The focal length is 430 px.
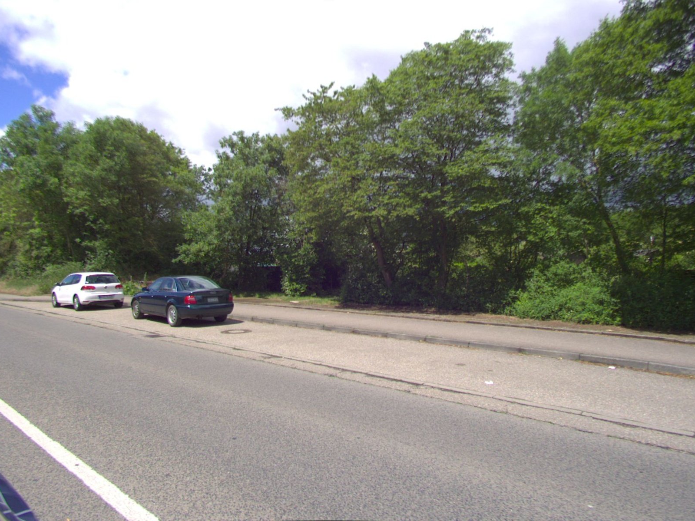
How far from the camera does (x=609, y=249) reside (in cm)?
1822

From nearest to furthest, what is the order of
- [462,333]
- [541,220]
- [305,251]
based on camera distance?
1. [462,333]
2. [541,220]
3. [305,251]

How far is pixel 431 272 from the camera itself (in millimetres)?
20471

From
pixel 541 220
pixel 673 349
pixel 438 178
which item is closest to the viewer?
pixel 673 349

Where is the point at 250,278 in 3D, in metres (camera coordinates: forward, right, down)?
(30.73, -6.93, 1.26)

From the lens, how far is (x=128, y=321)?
43.6 feet

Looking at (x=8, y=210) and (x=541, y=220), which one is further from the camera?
(x=8, y=210)

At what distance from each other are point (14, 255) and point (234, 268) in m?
17.4

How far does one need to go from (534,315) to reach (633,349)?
29.9ft

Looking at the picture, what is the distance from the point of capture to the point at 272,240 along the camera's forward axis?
92.5 feet

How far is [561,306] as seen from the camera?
1646 centimetres

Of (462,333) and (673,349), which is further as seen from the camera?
(462,333)

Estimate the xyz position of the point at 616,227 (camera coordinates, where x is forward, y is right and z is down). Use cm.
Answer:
(1684, 1018, -122)

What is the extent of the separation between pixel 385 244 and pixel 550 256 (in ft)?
29.2

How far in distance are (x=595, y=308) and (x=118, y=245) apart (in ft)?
89.1

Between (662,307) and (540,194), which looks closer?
(662,307)

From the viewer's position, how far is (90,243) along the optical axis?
93.9 feet

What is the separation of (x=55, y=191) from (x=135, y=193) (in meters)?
6.27

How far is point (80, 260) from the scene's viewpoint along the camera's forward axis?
1080 inches

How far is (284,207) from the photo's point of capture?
2809cm

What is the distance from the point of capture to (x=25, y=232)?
1112 inches

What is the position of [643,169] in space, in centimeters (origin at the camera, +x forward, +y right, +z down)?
(1234, 819, -245)

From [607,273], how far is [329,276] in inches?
661
